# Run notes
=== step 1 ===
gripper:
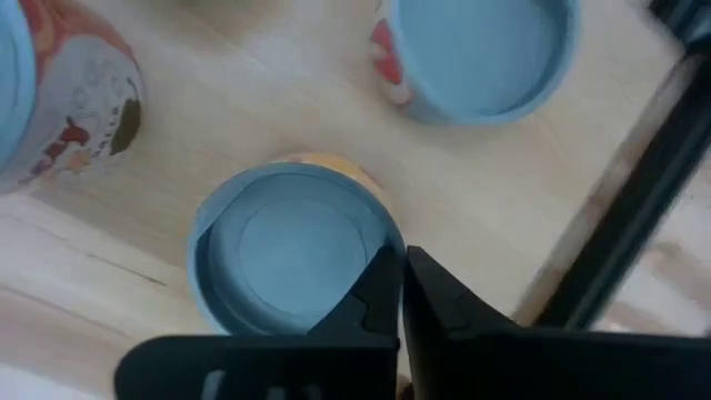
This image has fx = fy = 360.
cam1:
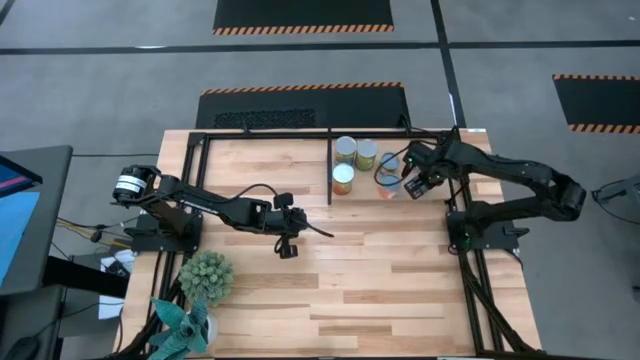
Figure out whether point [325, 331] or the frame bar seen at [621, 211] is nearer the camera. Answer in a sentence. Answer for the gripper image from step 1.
That would be point [325, 331].

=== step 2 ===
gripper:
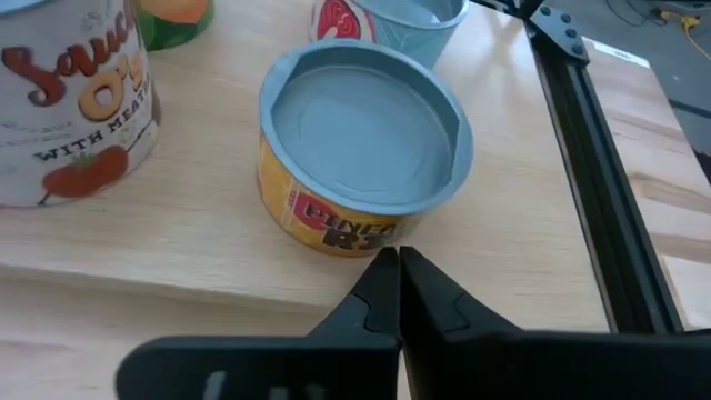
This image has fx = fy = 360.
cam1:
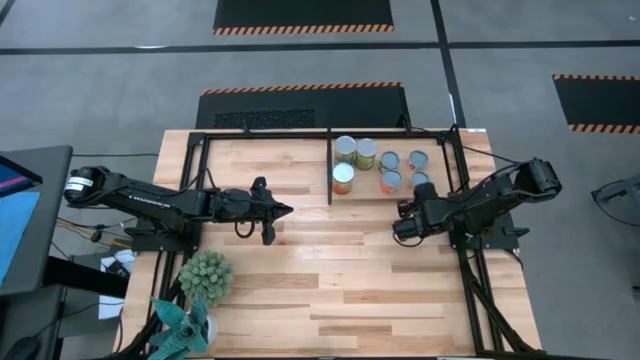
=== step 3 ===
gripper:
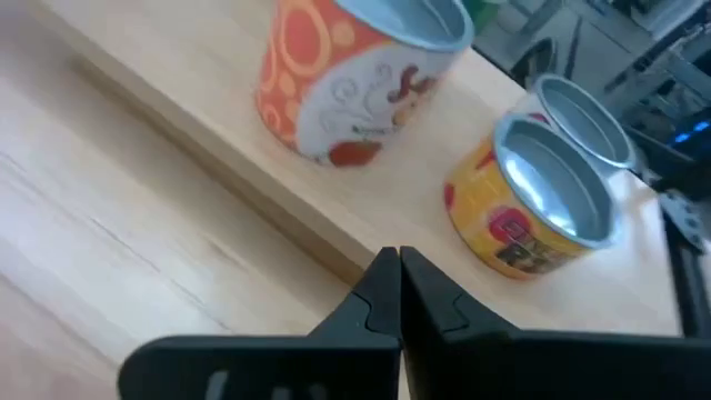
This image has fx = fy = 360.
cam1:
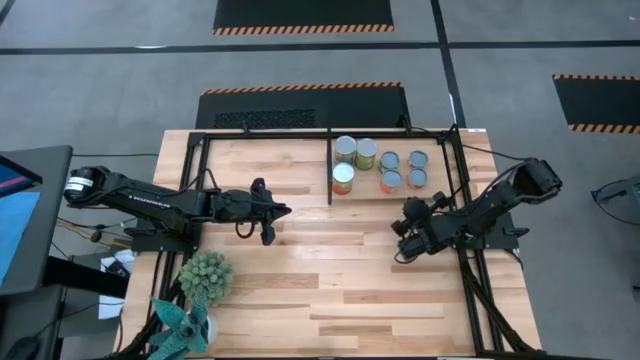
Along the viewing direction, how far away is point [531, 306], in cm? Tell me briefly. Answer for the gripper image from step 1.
Around 22.9 centimeters.

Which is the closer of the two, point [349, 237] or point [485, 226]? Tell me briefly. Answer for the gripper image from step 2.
Looks like point [349, 237].

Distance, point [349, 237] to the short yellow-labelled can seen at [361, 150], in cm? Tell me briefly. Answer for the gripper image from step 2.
About 2.6 centimeters, straight-line.

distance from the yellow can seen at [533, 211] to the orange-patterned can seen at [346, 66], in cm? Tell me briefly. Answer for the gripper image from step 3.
roughly 8.2 centimeters

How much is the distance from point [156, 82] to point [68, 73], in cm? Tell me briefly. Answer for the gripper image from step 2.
About 5.2 centimeters apart.

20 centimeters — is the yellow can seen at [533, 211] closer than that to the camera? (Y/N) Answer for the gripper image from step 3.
Y.

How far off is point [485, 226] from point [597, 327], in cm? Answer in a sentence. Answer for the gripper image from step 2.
The distance is about 6.0 centimeters.

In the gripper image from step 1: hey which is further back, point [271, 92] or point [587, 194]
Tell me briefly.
Point [587, 194], I'd say.

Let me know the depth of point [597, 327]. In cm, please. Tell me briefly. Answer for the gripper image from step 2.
Estimated at 14.3 centimeters.

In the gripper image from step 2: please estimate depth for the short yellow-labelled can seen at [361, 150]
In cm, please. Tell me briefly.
Approximately 10.8 centimeters.

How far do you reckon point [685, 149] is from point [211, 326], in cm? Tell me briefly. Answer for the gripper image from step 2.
Straight line: 38.9 centimeters.

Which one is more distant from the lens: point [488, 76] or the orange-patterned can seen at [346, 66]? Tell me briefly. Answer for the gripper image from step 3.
Point [488, 76], I'd say.

